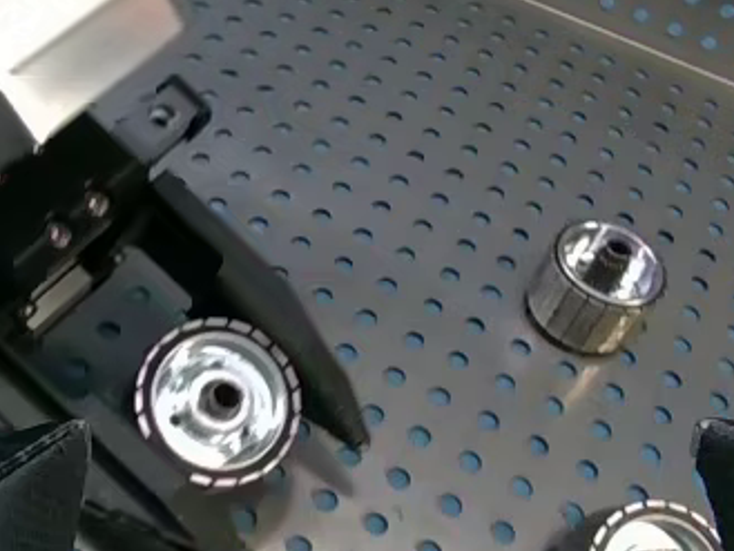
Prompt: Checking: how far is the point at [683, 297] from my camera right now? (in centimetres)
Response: around 29.7 cm

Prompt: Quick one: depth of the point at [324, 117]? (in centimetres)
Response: around 31.7 cm

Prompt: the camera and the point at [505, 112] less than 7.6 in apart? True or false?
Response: false

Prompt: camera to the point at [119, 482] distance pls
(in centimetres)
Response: around 18.0 cm

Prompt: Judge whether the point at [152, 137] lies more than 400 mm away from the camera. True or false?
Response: false

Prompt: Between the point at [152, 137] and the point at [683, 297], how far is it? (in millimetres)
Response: around 188 mm

